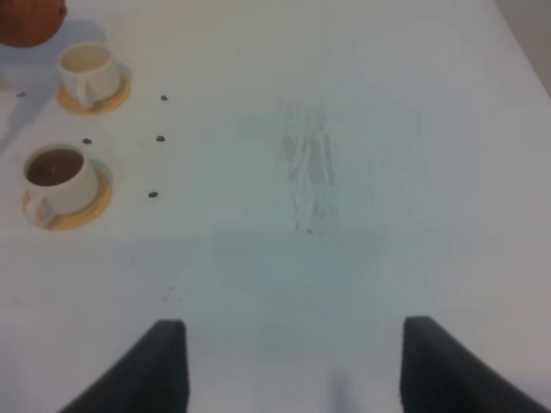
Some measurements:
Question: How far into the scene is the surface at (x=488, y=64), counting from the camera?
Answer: roughly 579 mm

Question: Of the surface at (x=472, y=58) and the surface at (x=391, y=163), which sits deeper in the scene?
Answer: the surface at (x=472, y=58)

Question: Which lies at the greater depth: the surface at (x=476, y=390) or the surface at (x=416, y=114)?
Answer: the surface at (x=416, y=114)

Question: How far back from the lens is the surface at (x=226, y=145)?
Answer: roughly 500 mm

